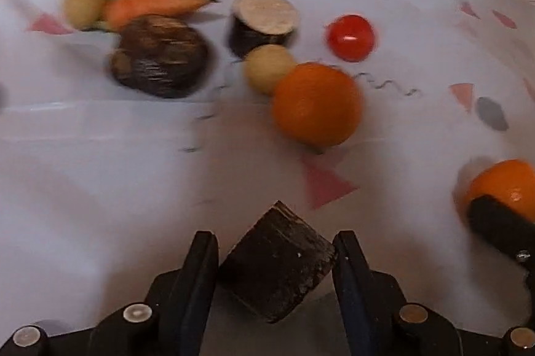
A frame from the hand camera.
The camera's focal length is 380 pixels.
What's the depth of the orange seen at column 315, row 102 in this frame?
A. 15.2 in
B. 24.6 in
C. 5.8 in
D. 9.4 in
C
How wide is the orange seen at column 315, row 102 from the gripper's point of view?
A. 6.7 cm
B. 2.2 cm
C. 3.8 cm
C
